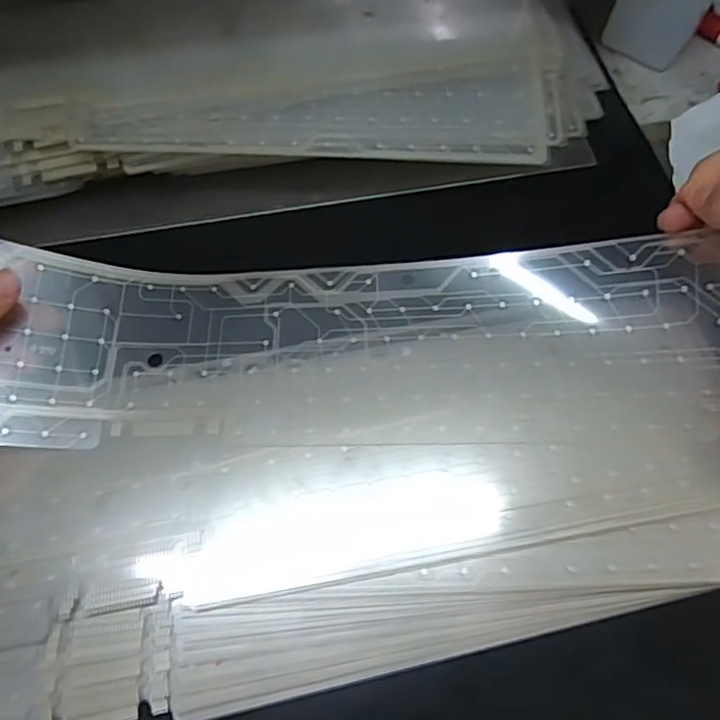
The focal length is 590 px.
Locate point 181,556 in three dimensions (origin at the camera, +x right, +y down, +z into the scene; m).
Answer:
(-0.084, 0.093, 0.274)

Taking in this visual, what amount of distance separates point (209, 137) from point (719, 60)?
1.244ft

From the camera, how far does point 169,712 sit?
10.05 inches

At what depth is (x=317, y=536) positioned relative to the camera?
28.0 cm

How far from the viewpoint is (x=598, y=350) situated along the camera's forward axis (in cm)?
32.1

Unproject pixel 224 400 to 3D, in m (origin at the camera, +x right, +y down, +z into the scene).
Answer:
(-0.072, 0.022, 0.313)

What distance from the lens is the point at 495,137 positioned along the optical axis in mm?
354

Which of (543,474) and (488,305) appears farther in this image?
(488,305)

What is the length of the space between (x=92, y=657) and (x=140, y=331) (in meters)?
0.169

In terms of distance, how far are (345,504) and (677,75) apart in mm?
395

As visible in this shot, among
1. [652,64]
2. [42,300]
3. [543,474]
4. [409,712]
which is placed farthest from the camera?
[652,64]

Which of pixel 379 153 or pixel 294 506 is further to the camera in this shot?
pixel 379 153

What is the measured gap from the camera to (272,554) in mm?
276

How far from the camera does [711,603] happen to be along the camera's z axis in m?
0.273

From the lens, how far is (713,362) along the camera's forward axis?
0.317 m

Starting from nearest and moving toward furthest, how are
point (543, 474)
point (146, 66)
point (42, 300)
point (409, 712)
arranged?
point (409, 712), point (543, 474), point (42, 300), point (146, 66)

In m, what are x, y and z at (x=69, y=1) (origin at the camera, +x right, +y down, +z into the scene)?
(-0.206, -0.253, 0.420)

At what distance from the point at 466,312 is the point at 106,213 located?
25.2cm

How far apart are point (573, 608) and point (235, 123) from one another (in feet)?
1.051

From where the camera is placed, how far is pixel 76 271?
13.36 inches

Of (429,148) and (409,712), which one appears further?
(429,148)

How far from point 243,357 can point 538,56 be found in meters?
0.260

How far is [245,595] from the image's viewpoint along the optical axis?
269 mm
